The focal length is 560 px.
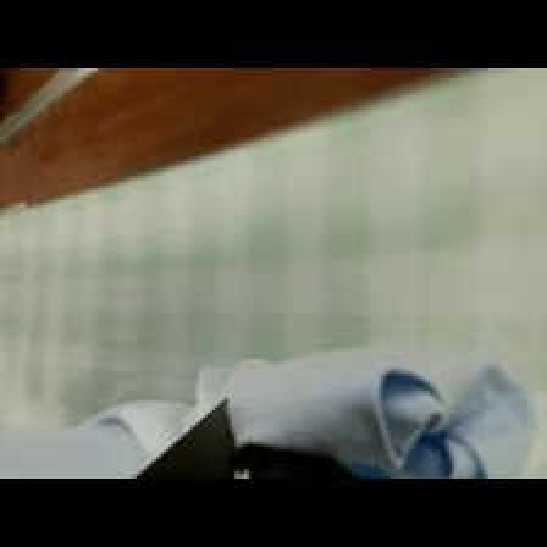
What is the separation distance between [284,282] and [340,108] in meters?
0.147

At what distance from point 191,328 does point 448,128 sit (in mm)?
282

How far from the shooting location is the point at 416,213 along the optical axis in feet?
1.229

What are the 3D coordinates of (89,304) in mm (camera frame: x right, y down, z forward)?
(-174, 0, 656)

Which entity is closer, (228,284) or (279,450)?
(279,450)

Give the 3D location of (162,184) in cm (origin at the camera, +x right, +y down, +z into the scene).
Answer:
(-7.7, -12.3, 57.6)

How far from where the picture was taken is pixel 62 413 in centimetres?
67.7

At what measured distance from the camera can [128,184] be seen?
0.624 metres

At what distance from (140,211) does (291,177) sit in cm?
21.0

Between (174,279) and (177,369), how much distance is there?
8.9 cm

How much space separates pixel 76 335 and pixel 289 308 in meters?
0.321

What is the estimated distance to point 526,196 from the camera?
327mm

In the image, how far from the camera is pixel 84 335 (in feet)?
2.153

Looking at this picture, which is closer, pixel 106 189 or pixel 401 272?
pixel 401 272

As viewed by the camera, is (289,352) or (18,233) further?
(18,233)

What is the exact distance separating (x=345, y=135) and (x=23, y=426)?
56.2 cm

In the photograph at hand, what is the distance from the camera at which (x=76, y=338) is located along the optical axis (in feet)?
2.190

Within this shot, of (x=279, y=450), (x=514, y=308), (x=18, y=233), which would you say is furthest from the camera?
(x=18, y=233)

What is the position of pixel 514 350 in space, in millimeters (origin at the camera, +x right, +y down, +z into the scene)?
(165, 28, 335)

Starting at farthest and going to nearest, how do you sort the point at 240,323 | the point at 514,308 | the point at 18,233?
the point at 18,233 → the point at 240,323 → the point at 514,308

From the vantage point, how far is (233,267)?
495 millimetres

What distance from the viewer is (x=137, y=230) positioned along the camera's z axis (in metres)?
0.600

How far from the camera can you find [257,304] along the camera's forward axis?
1.556 feet
